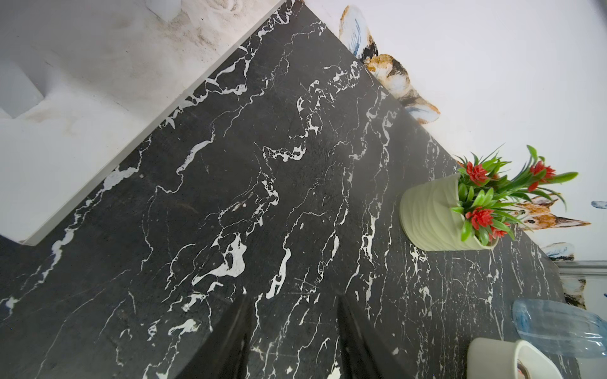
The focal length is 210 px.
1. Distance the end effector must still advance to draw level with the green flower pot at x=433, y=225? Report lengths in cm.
17.5 centimeters forward.
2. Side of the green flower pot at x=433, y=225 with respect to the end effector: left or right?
For the green flower pot at x=433, y=225, it's right.
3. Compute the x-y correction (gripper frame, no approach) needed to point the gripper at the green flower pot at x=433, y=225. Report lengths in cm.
You'd move 18.9 centimeters right and 9.1 centimeters down.
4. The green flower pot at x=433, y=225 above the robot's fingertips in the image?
Yes.
